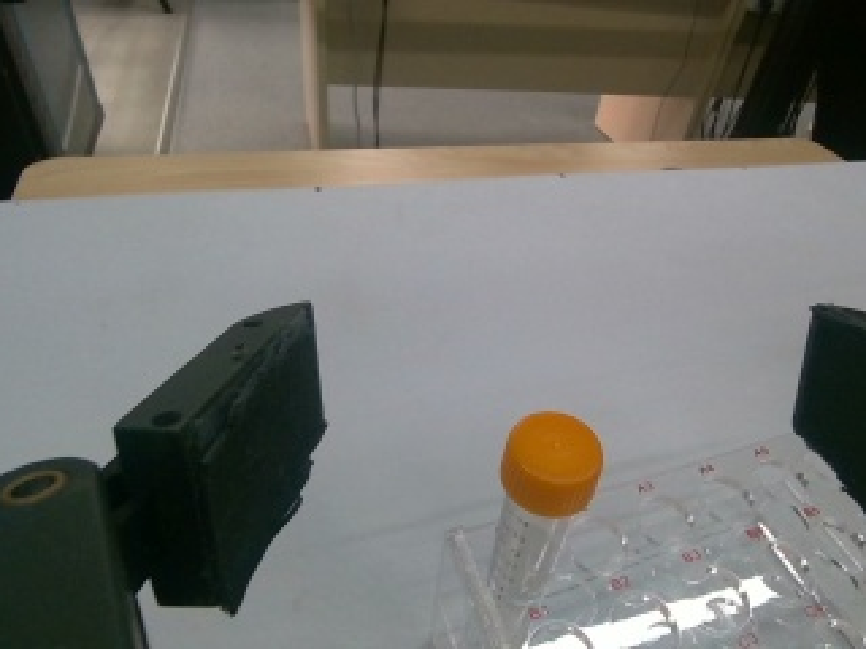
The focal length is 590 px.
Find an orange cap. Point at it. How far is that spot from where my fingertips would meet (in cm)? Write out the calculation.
Where the fingertips would meet: at (551, 358), depth: about 11.2 cm
Orange cap: at (550, 458), depth: about 12.1 cm
Forward = object depth - fingertip depth = 12.1 - 11.2 = 0.9 cm
Right of the fingertips: about 0.1 cm
Down from the fingertips: about 2.1 cm
Distance = sqrt(forward^2 + right^2 + down^2) = sqrt(0.9^2 + 0.1^2 + 2.1^2) = 2.3 cm
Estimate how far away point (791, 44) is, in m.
1.367
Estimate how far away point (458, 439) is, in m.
0.269
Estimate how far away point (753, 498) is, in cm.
18.3
